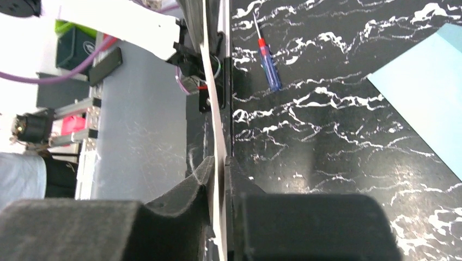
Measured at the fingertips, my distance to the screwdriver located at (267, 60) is 15 inches.
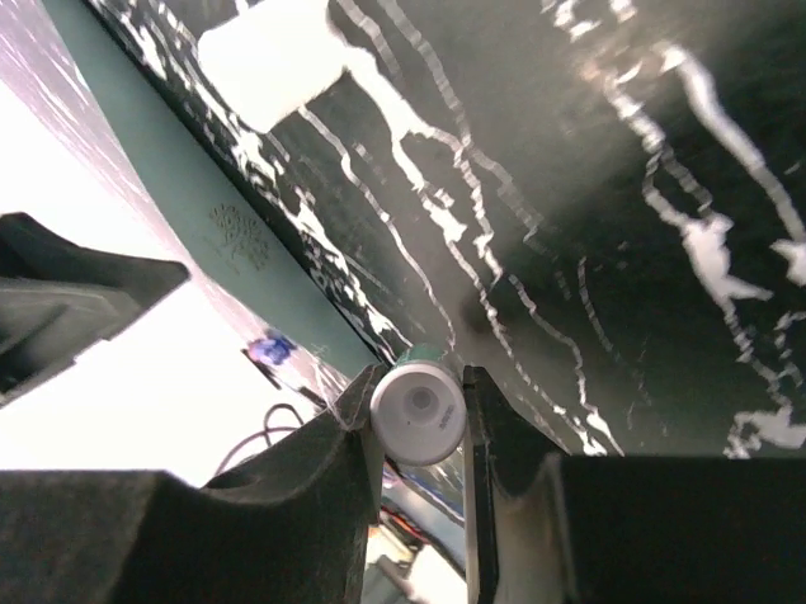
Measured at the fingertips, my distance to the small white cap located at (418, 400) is 1 inch.
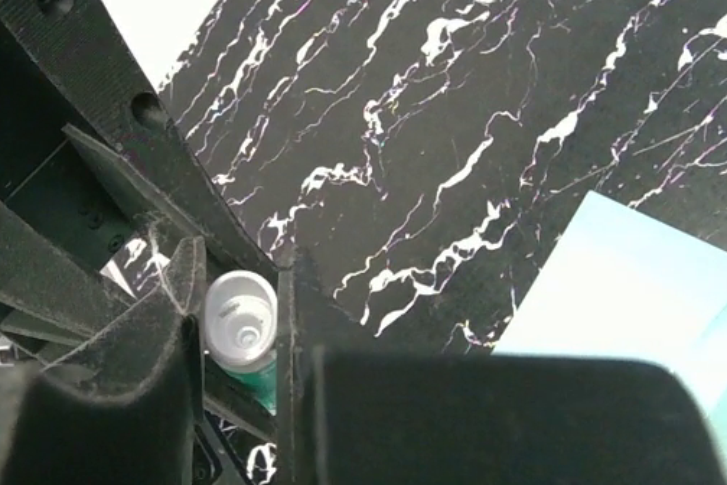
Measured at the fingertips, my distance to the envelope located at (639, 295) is 12 inches.
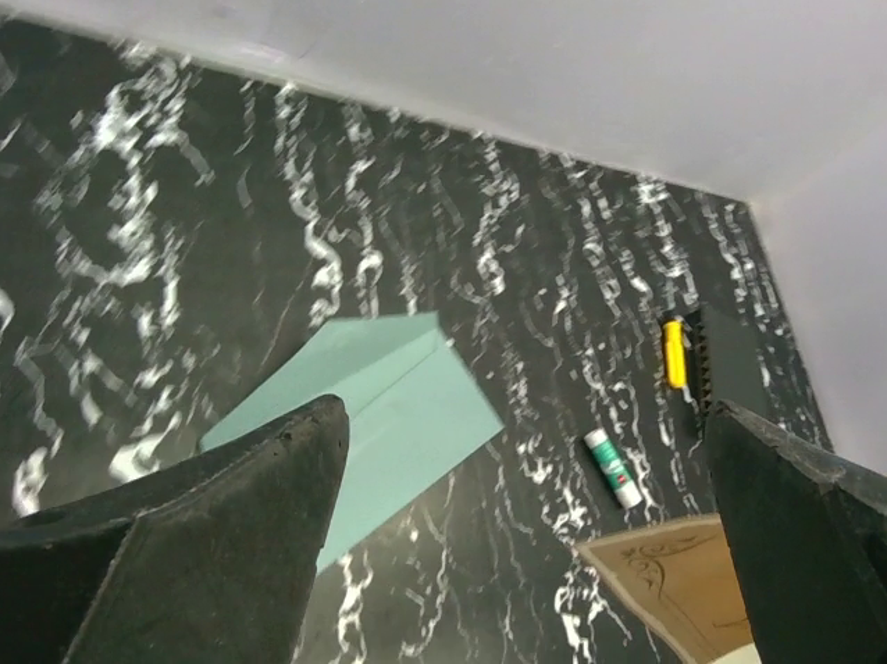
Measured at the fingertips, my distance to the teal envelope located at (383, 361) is 15 inches.
